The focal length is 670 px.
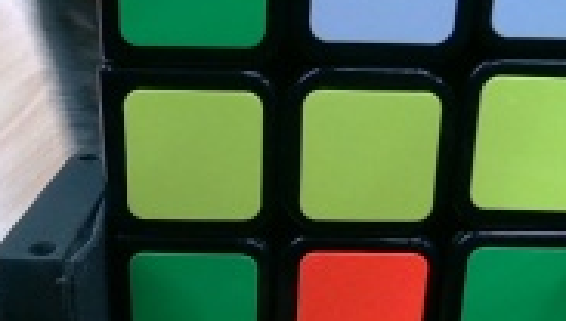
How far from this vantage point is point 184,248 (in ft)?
0.269

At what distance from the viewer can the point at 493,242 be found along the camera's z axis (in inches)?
3.17

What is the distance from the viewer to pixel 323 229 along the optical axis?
0.081 metres

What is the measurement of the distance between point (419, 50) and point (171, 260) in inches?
1.51

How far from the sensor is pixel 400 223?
81 millimetres

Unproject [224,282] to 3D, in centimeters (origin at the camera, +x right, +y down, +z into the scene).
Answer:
(-0.7, 1.5, 8.2)

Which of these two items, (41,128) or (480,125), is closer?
(480,125)

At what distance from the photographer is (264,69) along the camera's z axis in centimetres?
7.7

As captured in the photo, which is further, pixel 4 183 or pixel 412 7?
pixel 4 183

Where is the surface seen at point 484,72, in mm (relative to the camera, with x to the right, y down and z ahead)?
(22, -10, 76)

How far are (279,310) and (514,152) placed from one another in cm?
3.4

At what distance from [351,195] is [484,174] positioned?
0.016 metres

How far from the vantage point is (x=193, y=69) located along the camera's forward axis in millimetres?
76

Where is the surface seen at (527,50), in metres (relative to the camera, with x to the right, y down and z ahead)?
(0.027, -0.012, 0.076)

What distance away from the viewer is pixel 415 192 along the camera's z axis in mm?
80

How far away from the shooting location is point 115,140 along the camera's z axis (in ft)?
0.258

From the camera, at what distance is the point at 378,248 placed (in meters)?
0.081

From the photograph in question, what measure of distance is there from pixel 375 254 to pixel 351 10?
1.14 inches

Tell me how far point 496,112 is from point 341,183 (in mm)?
19

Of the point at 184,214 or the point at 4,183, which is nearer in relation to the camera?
the point at 184,214
